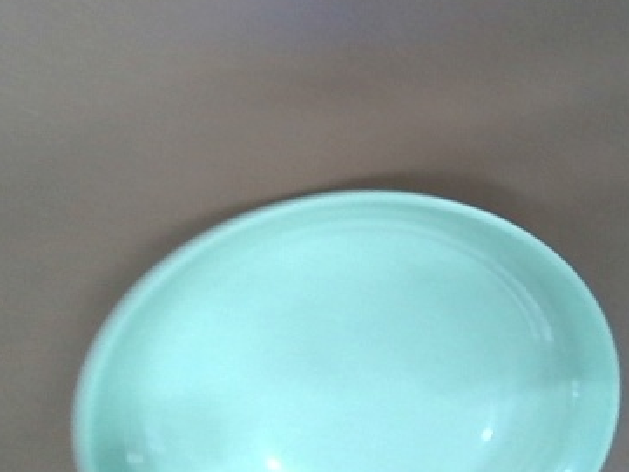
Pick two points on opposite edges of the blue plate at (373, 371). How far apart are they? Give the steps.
True span ≈ 19.1 cm
Edge pixels: (75, 403), (620, 390)
Span in pixels = √((620 − 75)² + (403 − 390)²) = 545 px
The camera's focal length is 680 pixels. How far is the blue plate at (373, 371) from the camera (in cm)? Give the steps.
Distance from the camera = focal length × true span / span in pixels = 680 × 19.1 / 545 = 23.8 cm
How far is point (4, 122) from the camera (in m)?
0.20
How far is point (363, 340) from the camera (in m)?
0.25
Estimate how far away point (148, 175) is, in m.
0.21
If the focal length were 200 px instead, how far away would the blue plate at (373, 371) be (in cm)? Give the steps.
Distance from the camera = focal length × true span / span in pixels = 200 × 19.1 / 545 = 7.0 cm
